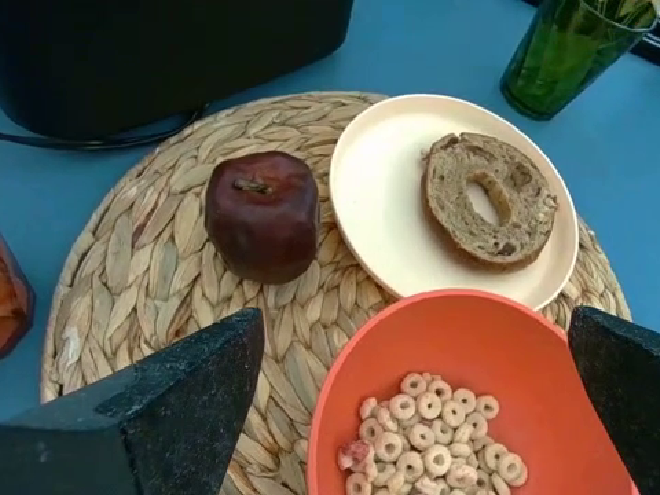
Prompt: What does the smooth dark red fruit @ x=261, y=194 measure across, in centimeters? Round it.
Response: 5 cm.

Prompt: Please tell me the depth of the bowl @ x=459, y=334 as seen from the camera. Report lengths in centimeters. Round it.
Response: 24 cm.

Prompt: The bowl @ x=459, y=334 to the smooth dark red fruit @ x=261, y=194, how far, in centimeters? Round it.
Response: 12 cm.

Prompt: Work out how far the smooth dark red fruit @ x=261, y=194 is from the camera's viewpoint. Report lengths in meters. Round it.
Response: 0.21 m.

